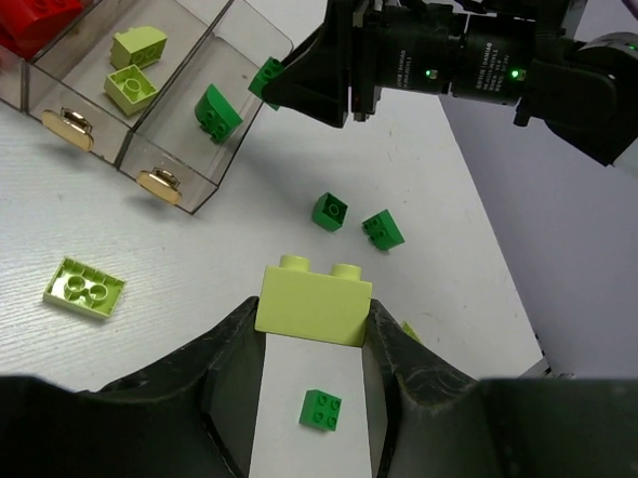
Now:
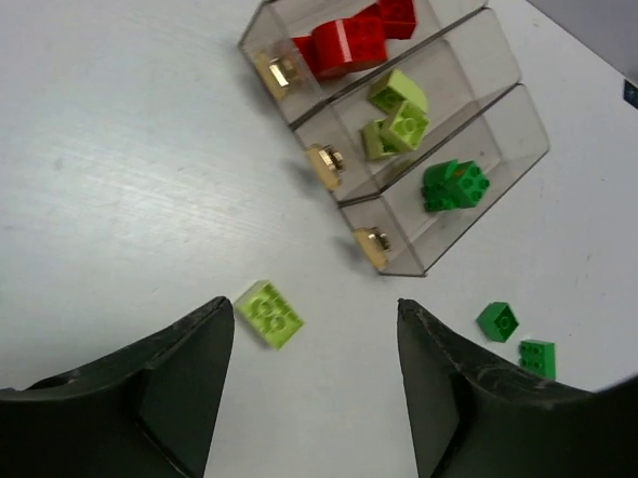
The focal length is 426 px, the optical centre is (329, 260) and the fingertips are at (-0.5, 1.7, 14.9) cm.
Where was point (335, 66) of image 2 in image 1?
[26, 31]
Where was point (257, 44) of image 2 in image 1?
out of view
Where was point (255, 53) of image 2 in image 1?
out of view
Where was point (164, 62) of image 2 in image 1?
out of view
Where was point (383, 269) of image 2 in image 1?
[185, 205]
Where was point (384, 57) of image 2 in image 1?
[78, 7]
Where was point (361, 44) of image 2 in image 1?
out of view
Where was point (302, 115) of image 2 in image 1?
[21, 91]
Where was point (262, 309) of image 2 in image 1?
[72, 286]
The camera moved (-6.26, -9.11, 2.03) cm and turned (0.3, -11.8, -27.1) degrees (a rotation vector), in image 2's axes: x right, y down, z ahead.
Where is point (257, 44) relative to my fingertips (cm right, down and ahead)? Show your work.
Same point in image 1: out of view, so can't triangulate
Depth ≈ 32.3 cm
Right of the camera = (x − centre x) × depth / focal length = (257 − 329) × 32.3 / 426 = -5.5 cm
Down from the camera = (y − centre y) × depth / focal length = (44 − 260) × 32.3 / 426 = -16.4 cm
Offset = (right, down, depth) − fingertips = (-5.5, -16.4, 32.3) − (-0.5, 1.7, 14.9) = (-5.0, -18.1, 17.4) cm
Is that point where the fingertips would close? no
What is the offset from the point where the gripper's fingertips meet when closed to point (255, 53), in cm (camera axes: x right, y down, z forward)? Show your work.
Same point in image 1: out of view, so can't triangulate
Depth ≈ 32.7 cm
Right of the camera = (x − centre x) × depth / focal length = (255 − 329) × 32.7 / 426 = -5.7 cm
Down from the camera = (y − centre y) × depth / focal length = (53 − 260) × 32.7 / 426 = -15.9 cm
Offset = (right, down, depth) − fingertips = (-5.7, -15.9, 32.7) − (-0.5, 1.7, 14.9) = (-5.2, -17.6, 17.8) cm
Is that point where the fingertips would close? no
